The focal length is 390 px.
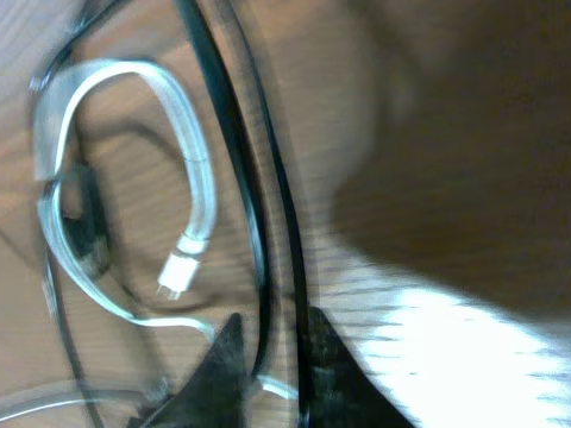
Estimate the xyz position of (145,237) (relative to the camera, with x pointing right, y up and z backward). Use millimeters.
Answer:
(-62, -10, -169)

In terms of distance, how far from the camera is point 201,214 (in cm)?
14.7

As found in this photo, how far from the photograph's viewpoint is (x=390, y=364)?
0.119 m

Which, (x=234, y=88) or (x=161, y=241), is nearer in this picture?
(x=234, y=88)

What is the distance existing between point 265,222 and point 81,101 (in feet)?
0.363

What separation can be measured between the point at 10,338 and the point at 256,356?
25.0cm

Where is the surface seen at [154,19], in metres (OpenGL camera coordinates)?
(-0.048, 0.071, -0.138)

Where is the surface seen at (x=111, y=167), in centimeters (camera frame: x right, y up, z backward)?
(-7.9, 2.1, -17.1)

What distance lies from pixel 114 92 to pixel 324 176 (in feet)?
0.333

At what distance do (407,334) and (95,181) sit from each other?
15.1cm

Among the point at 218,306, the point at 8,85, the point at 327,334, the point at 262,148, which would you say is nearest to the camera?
the point at 327,334

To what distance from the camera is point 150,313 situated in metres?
0.180

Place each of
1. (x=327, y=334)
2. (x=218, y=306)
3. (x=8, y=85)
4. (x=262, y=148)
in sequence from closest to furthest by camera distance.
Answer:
(x=327, y=334), (x=262, y=148), (x=218, y=306), (x=8, y=85)

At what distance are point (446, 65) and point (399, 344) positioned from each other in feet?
0.255

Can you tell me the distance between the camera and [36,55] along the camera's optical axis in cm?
18.3

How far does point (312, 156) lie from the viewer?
117 millimetres

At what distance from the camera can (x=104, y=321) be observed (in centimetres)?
20.5

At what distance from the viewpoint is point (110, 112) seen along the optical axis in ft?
0.534

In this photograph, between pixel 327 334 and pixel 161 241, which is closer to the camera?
pixel 327 334

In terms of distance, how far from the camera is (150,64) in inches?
5.67

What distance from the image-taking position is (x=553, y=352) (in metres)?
0.096

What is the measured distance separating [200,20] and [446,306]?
4.61 inches
